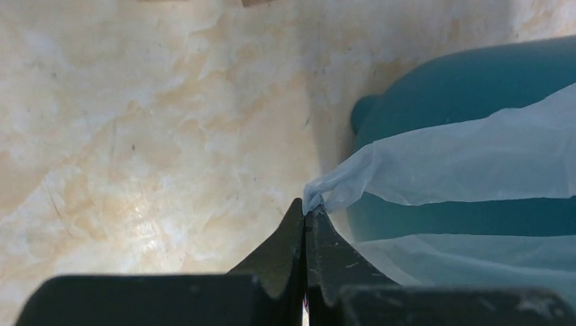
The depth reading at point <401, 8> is thirty centimetres.
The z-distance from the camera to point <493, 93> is nineteen centimetres.
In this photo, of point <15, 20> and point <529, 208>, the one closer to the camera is point <529, 208>.
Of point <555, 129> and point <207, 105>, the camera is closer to point <555, 129>.
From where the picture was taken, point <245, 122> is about twenty-seven centimetres away.
